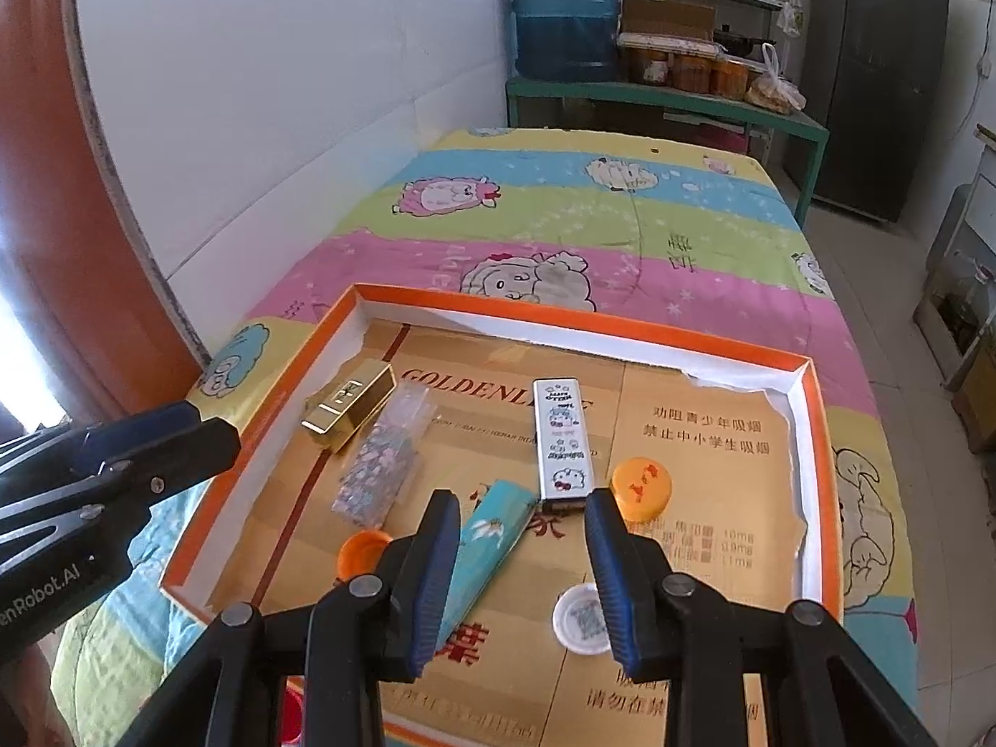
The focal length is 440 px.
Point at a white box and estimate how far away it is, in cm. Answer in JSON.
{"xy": [564, 439], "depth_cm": 21.2}
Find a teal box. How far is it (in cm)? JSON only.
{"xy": [491, 536], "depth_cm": 18.1}
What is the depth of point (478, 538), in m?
0.182
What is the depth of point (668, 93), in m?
0.824
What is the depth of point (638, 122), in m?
1.491
